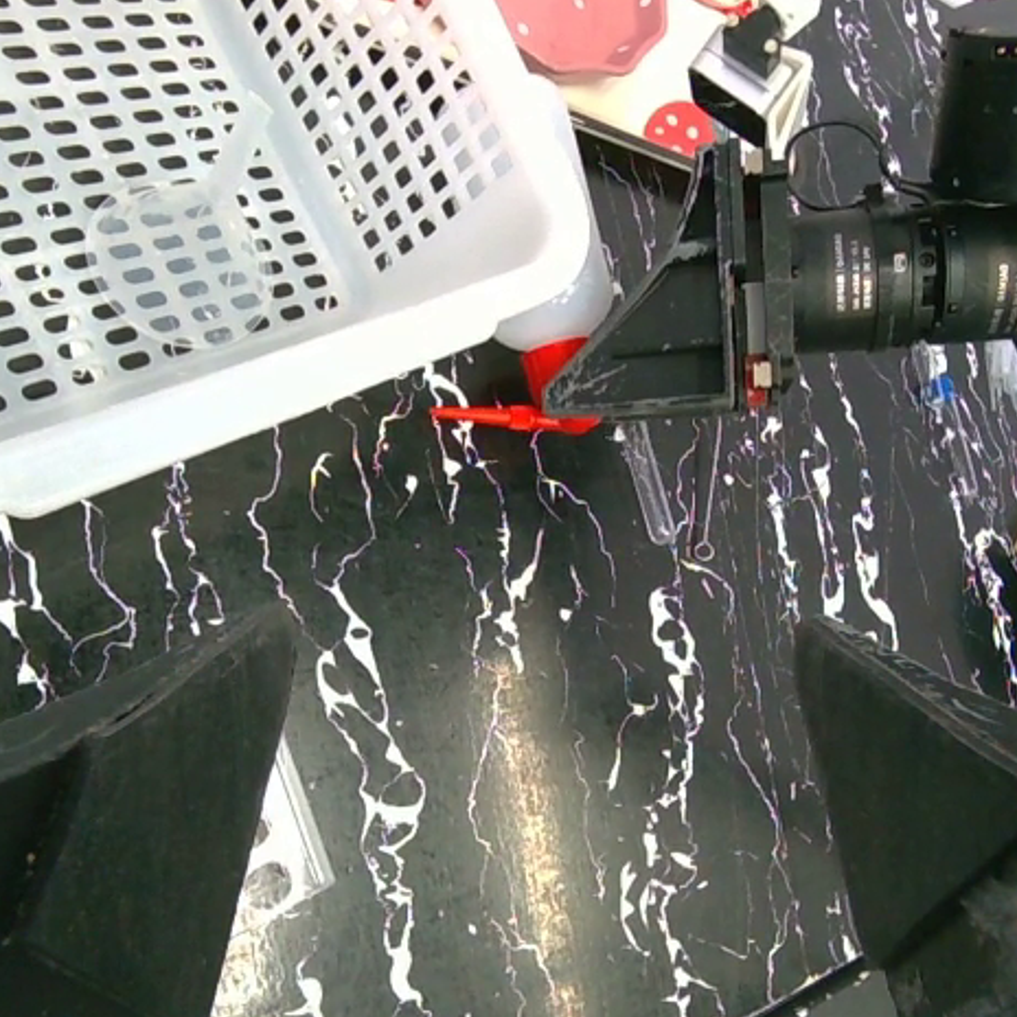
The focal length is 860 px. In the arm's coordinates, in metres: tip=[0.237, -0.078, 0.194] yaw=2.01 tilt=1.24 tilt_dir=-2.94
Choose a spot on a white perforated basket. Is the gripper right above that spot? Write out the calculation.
White perforated basket: pixel (406, 198)
Going straight down, the gripper lands at: (248, 700)
Gap right in the image ≈ 0.024 m
Gap up in the image ≈ 0.187 m
Image right, in the arm's axes = (cos(yaw), sin(yaw)) = (cos(2.01), sin(2.01)) = (-0.425, 0.905)
Image up, in the arm's axes = (-sin(yaw), cos(yaw)) = (-0.905, -0.425)
Move = gap right · image right + gap up · image up = 0.024 · (-0.425, 0.905) + 0.187 · (-0.905, -0.425) = (-0.179, -0.058) m
New position = tip + move = (0.237, -0.078) + (-0.179, -0.058) = (0.058, -0.136) m
Length of the move = √((-0.179)² + (-0.058)²) = 0.188 m
Lined up (within 0.02 m)? 0.188 ≥ 0.02, so no
